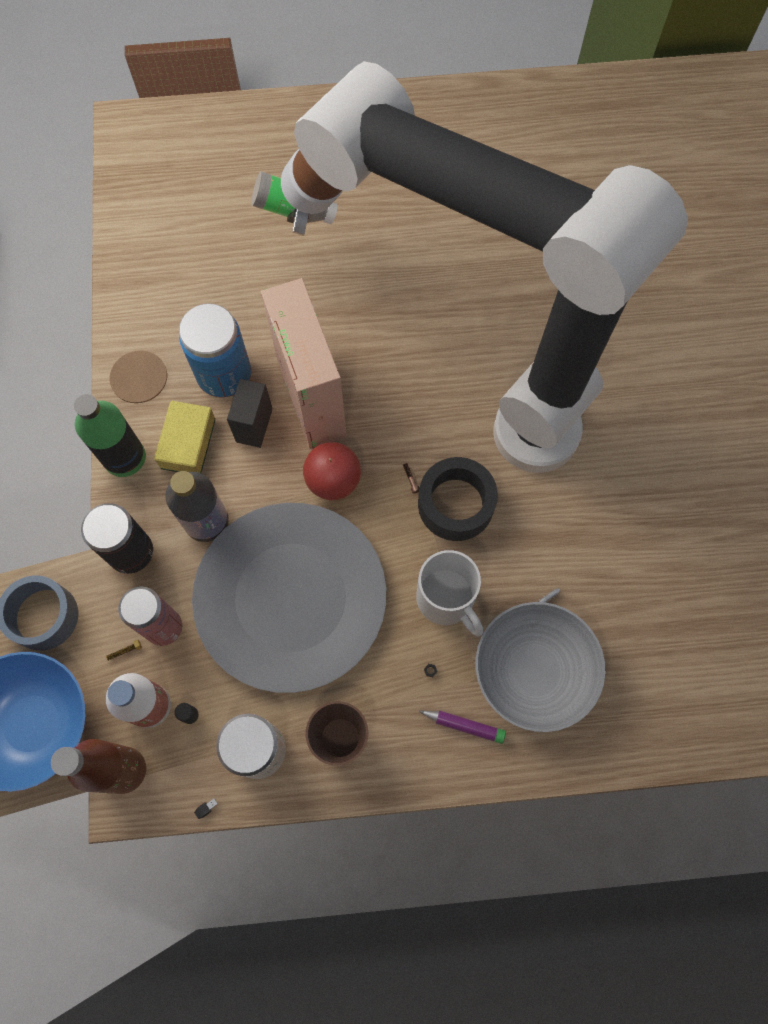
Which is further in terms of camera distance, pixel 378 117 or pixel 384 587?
pixel 384 587

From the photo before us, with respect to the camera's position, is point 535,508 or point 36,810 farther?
point 36,810

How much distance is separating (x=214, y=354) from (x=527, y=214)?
512 mm

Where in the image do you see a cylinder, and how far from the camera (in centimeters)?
(186, 713), 118.2 centimeters

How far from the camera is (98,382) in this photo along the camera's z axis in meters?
1.378

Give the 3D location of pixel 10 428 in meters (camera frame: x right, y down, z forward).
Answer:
(-0.882, -0.197, 2.153)

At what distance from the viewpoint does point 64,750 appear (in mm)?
985

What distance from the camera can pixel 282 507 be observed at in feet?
4.244

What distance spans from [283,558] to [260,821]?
1.154 feet

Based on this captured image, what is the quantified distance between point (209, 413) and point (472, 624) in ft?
1.582

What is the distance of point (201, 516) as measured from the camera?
47.19 inches

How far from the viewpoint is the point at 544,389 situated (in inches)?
44.99

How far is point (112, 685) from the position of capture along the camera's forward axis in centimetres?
109.5

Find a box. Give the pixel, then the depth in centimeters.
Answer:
[250, 413], 126.9 centimeters

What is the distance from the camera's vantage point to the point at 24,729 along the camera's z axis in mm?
1214

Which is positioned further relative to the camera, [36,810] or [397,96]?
[36,810]

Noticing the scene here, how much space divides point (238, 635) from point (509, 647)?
1.217 feet

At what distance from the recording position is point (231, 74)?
2292 mm

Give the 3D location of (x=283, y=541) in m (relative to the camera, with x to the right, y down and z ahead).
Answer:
(-0.142, 0.042, 1.293)
